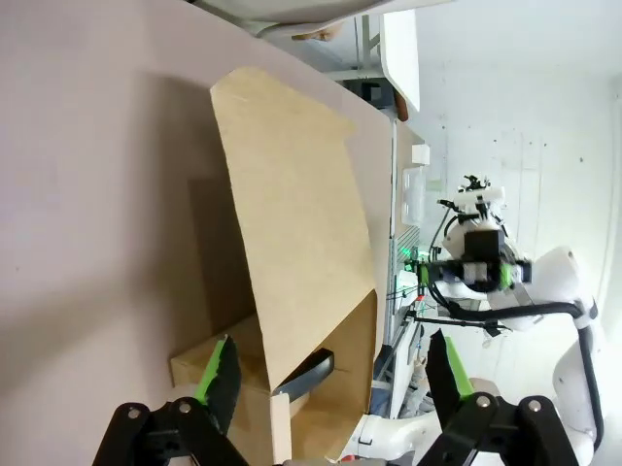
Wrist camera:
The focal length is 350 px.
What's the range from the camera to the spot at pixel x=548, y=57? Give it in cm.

Around 211.5 centimeters.

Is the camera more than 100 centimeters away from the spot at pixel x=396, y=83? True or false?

false

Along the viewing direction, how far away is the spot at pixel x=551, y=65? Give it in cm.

I'd say 222.2 centimeters.

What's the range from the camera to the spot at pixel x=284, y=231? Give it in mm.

Somewhere near 225 millimeters.

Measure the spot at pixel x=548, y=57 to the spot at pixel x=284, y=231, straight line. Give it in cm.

It comes to 307.4 centimeters.

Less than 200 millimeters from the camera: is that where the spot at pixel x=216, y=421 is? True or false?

true

